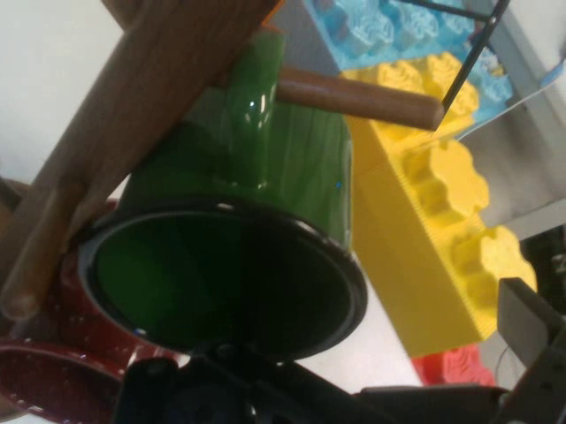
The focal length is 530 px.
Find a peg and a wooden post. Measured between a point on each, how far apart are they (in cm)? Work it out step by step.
Peg: pixel (358, 98), depth ≈ 14.5 cm
Wooden post: pixel (133, 116), depth ≈ 15.7 cm
Difference across the image ≈ 6.4 cm
Depth difference = 15.7 − 14.5 = 1.2 cm
Straight-line distance = √(difference across the image² + depth difference²) = √(6.4² + 1.2²) = 6.5 cm
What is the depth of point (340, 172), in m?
0.177
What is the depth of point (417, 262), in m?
0.857
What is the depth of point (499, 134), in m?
2.305
